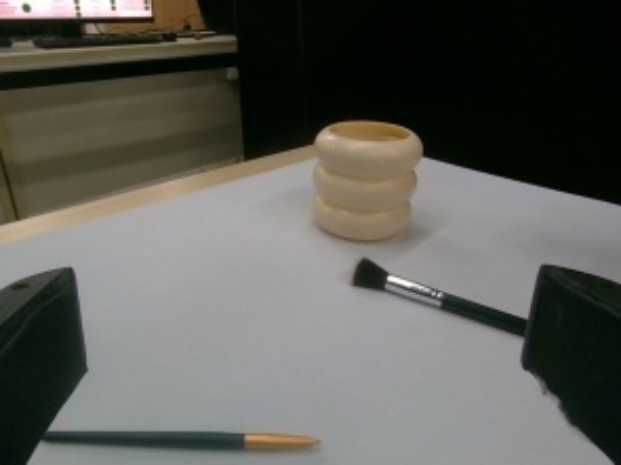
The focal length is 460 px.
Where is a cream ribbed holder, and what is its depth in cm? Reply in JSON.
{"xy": [365, 179], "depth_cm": 41.7}
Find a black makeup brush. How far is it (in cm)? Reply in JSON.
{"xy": [438, 297], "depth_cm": 35.0}
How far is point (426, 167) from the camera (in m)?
0.649
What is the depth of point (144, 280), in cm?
38.5
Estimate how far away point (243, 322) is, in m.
0.335
